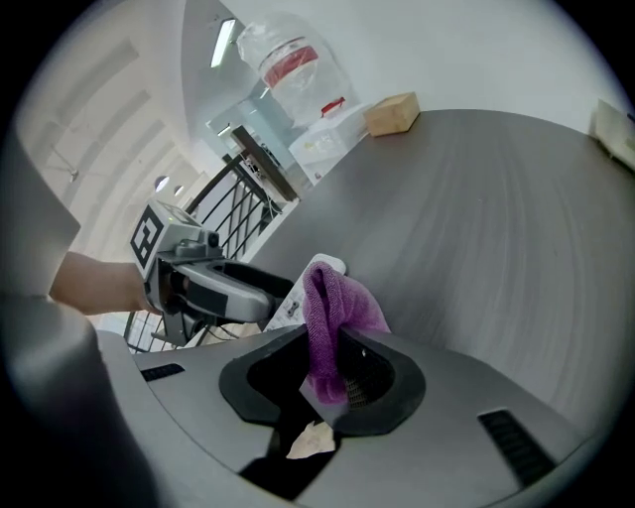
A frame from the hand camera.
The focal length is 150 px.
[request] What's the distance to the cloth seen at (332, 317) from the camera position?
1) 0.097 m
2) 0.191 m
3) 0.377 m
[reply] 1
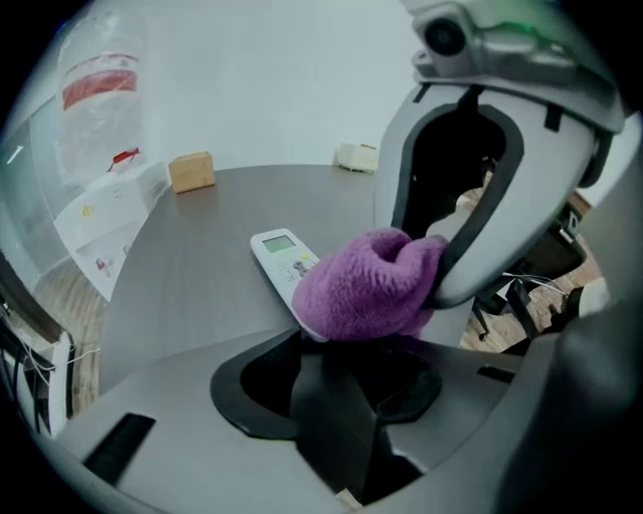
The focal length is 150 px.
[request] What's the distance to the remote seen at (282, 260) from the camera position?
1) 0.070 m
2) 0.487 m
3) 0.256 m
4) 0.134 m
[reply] 4
